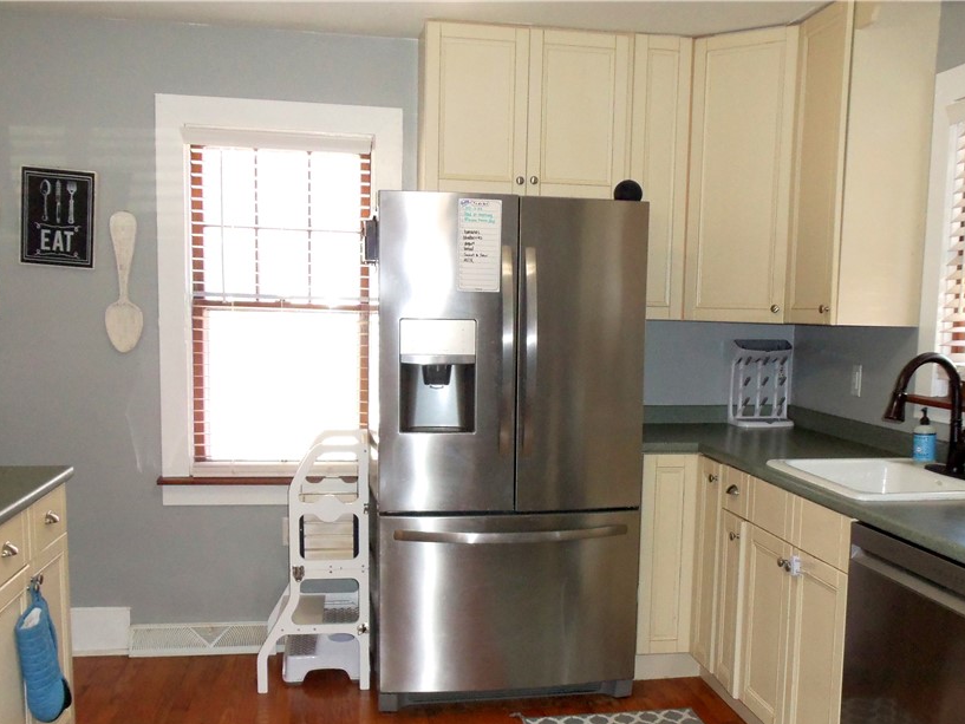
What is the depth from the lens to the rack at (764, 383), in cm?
418.5
